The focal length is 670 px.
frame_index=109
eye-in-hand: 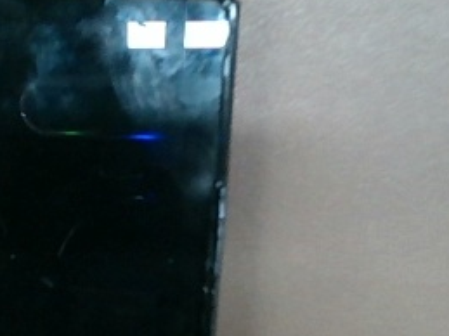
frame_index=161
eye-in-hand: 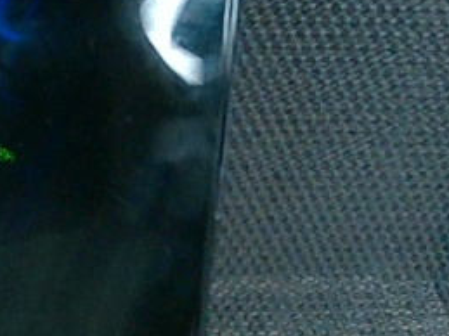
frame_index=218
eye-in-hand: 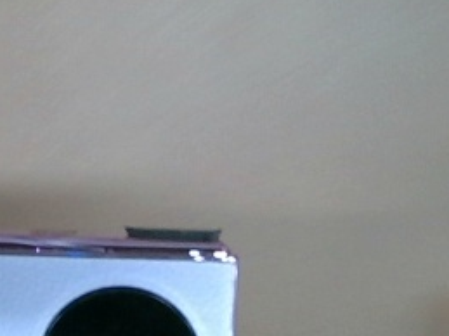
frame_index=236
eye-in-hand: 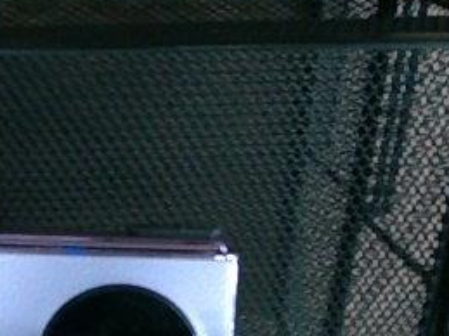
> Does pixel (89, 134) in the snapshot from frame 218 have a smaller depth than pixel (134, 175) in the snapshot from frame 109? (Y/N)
N
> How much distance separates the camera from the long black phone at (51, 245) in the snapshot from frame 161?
14.9 centimeters
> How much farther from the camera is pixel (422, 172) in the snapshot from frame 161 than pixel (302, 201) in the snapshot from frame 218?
8.8 centimeters
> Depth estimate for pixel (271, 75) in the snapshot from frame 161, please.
29.2 centimeters
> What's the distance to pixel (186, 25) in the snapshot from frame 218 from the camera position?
22.8 centimeters
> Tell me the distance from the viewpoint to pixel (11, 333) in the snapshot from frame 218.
12.8 centimeters
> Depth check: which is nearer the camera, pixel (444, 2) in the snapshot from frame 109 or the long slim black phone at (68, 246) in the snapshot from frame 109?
the long slim black phone at (68, 246) in the snapshot from frame 109
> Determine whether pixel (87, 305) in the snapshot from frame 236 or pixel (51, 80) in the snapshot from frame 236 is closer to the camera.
pixel (87, 305) in the snapshot from frame 236
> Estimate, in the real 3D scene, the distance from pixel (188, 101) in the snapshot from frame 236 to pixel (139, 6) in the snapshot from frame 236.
4.9 centimeters
